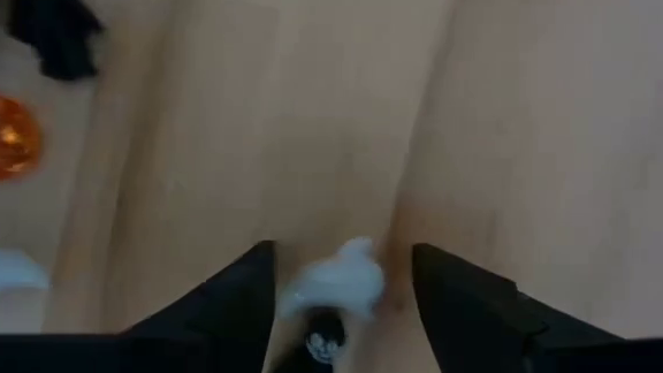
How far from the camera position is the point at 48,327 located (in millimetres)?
106

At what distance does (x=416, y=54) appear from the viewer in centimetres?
11.3

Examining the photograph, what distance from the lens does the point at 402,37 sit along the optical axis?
0.112 metres

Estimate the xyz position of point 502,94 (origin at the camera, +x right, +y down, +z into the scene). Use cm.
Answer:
(5.2, -2.8, 11.5)

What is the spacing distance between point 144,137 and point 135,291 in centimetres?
4.6

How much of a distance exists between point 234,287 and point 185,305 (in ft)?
0.035

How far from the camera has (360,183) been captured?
11.2 cm

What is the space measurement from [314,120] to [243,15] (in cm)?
3.7

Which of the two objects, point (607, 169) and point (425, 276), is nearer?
point (425, 276)

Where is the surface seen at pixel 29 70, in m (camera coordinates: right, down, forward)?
(-0.087, -0.033, 0.104)

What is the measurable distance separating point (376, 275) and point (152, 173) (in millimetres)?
73

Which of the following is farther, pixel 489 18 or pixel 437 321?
pixel 489 18

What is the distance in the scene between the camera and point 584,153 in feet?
0.386

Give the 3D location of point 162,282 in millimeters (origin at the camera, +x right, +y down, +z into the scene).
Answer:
(-50, 29, 108)

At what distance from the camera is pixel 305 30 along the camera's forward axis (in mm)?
110

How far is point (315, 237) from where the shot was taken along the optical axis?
0.366 feet

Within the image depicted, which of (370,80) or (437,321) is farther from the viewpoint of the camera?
(370,80)

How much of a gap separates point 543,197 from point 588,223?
17 millimetres

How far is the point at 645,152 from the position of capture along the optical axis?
0.392 ft

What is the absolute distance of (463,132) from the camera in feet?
0.375
